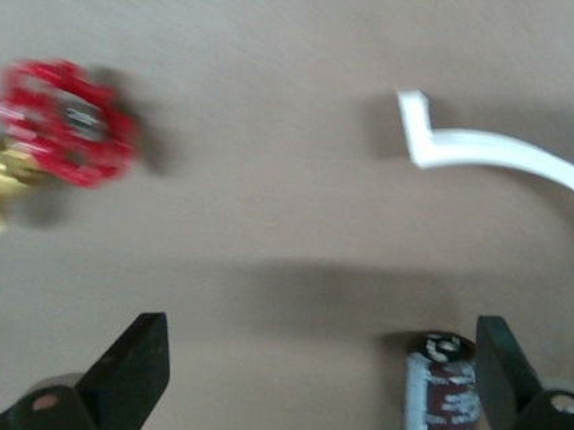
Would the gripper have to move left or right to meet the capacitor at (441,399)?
right
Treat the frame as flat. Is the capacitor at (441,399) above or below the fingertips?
below
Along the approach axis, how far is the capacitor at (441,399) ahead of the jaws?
29 millimeters
